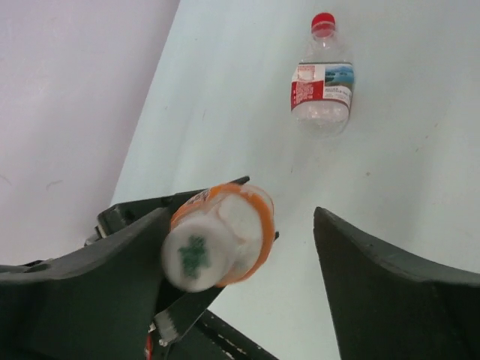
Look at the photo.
1. The red-and-white label at (316, 82) is on the left or the right of the end effector?
right
2. The white cap at (199, 249) is on the left or the right of the end effector?
left
3. The red cap at (325, 18) is on the left or the right of the end effector?
right
4. How far must the end effector move forward until its tips are level with the red cap at (325, 18), in cm? No need to be exact. Spell it out.
thirty-four centimetres
